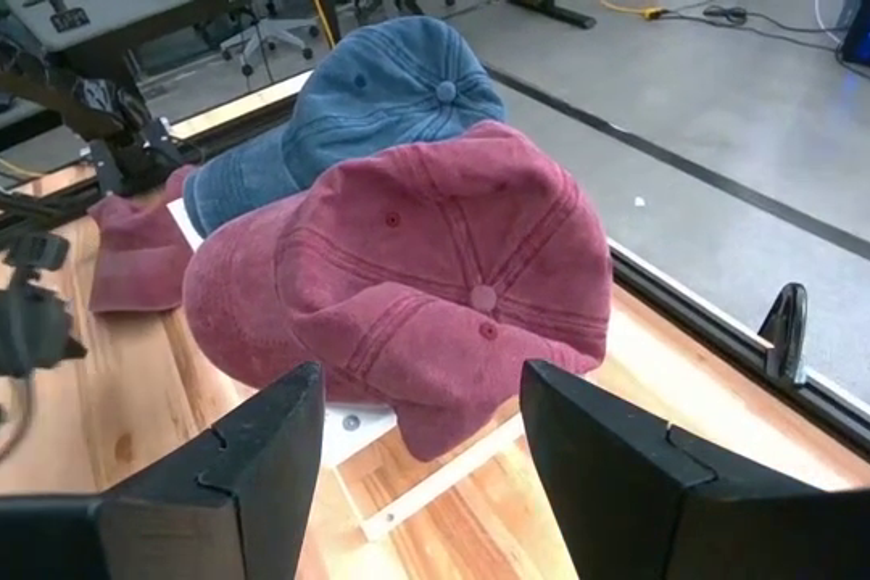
Operator: At what distance from the camera does the blue hat located at (397, 91) appear? Tell me briefly.
Robot: I'd estimate 0.397 metres.
Operator: Checking alignment with the brim located at (244, 179): does the arm go left or right? Tell me briefly.
Robot: Left, as far as I can tell.
Operator: Which one, up or down in the camera frame, makes the tool point straight at the blue hat located at (397, 91)? Tell me briefly.
Robot: It has to go up to point at the blue hat located at (397, 91).
Operator: In gripper-forward terms, how far away is the cloth located at (419, 274) from the tips? Tell me briefly.
Robot: 0.194 metres or so.
Operator: What's the approach-axis offset to the brim located at (244, 179) from the fingertips? Tell me briefly.
Robot: 0.300 metres along the approach axis.
